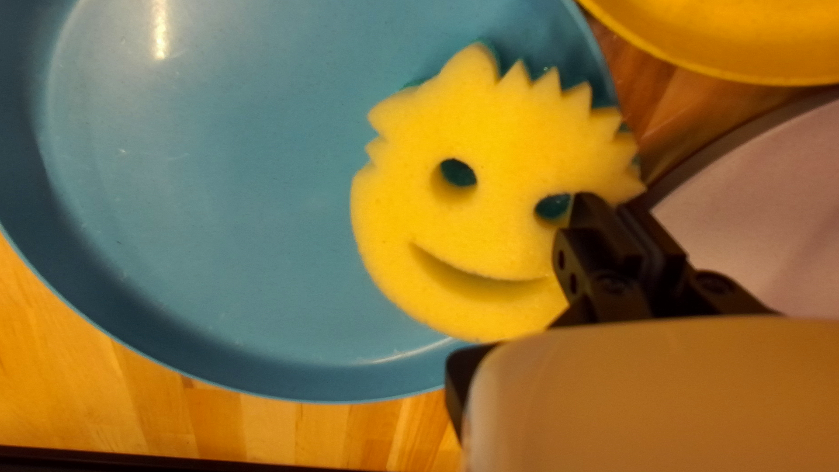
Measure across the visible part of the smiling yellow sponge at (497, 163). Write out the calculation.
Actual size ≈ 10.0 cm
Opposite edges: (403, 310), (558, 71)
Size in the image = √((558 - 403)² + (310 - 71)²) = 285 px
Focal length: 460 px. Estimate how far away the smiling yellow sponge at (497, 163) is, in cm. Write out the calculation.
Depth = focal length · actual size / size in the image = 460 · 10.0 / 285 = 16.1 cm
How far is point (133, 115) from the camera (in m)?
0.183
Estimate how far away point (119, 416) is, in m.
0.316
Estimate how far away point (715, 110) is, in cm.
18.8
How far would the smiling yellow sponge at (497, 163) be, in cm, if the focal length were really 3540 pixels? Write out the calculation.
Depth = focal length · actual size / size in the image = 3540 · 10.0 / 285 = 124.2 cm
